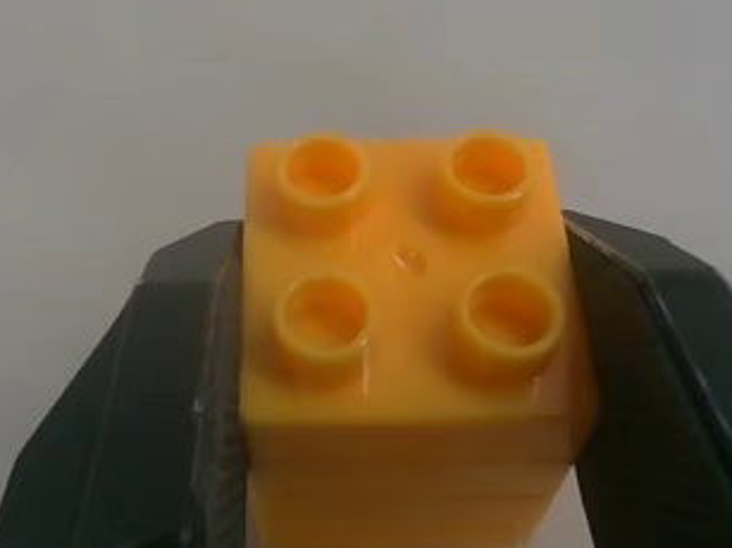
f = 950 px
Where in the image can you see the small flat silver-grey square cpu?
I can't tell, because I don't see any small flat silver-grey square cpu.

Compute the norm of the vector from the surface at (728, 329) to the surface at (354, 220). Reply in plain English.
In the real scene, the surface at (728, 329) and the surface at (354, 220) are separated by 1.3 inches, point to point.

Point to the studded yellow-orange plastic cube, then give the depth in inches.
(411, 344), 3.3 inches

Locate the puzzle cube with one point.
No puzzle cube in view, so I can't say.

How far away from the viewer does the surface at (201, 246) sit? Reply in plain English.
The camera depth at the surface at (201, 246) is 3.4 inches.

